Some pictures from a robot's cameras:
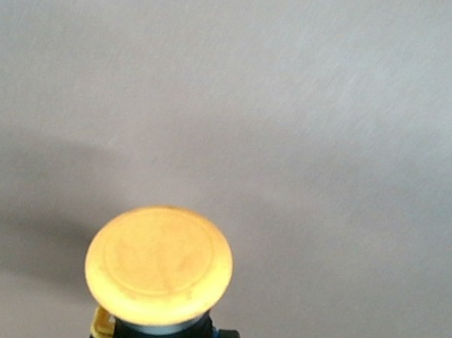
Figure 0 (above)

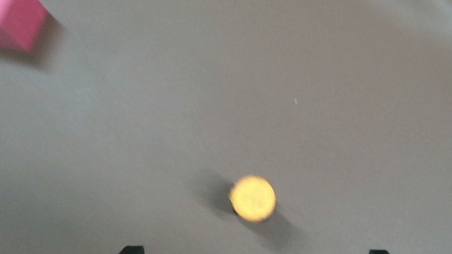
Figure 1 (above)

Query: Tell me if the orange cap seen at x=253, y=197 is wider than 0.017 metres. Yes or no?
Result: yes
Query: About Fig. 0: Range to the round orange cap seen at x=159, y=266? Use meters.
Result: 0.110 metres, roughly.
